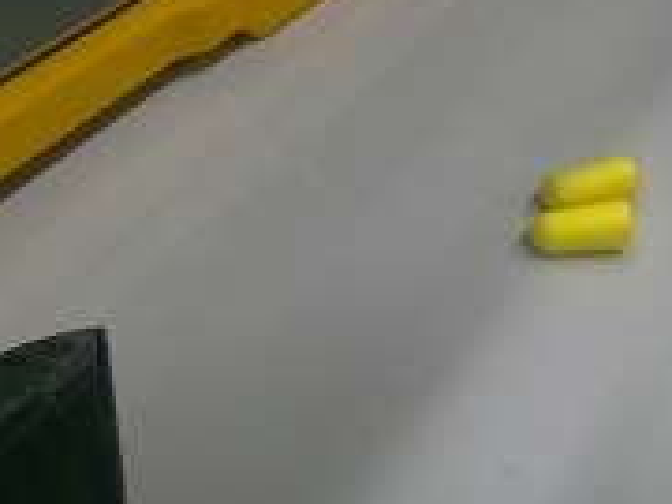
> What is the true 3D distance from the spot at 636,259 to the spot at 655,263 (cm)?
0.5 centimetres.
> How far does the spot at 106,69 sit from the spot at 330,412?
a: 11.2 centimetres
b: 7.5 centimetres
a: 11.2 centimetres
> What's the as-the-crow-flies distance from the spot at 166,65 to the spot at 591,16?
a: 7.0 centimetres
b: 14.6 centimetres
b: 14.6 centimetres
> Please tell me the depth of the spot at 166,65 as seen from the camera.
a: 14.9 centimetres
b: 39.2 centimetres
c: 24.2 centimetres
c: 24.2 centimetres
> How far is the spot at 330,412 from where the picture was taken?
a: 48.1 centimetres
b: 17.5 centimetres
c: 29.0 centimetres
b: 17.5 centimetres
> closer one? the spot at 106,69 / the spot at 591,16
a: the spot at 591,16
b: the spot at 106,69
b: the spot at 106,69
